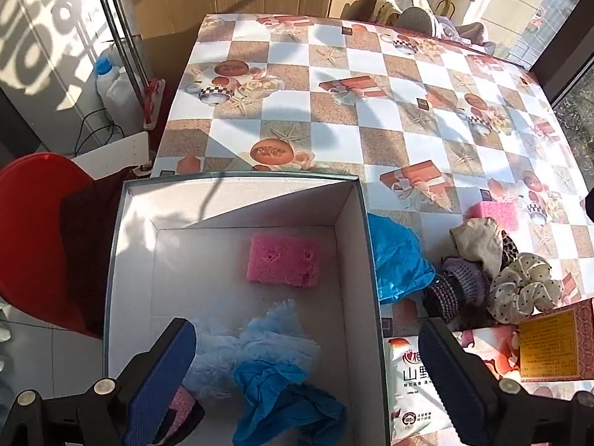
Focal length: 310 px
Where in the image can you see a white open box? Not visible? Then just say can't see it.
367,258
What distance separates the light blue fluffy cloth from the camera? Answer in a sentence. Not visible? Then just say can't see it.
It's 25.4 centimetres away.
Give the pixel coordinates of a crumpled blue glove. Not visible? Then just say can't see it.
286,413
